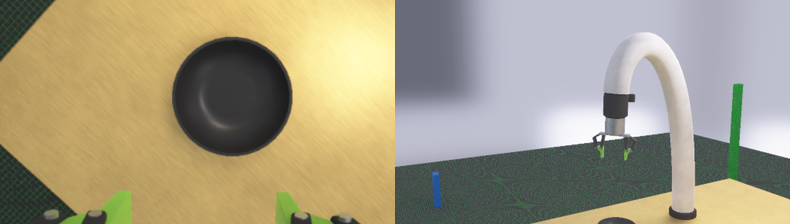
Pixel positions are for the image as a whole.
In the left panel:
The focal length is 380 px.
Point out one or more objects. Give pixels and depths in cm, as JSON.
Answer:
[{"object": "bowl", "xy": [232, 96], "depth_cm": 38.1}]

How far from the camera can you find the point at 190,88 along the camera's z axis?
0.377m

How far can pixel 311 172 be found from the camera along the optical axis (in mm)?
391

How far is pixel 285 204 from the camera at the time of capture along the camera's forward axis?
5.69 inches

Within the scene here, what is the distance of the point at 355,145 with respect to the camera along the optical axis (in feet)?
1.248

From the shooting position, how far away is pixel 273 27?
369 millimetres
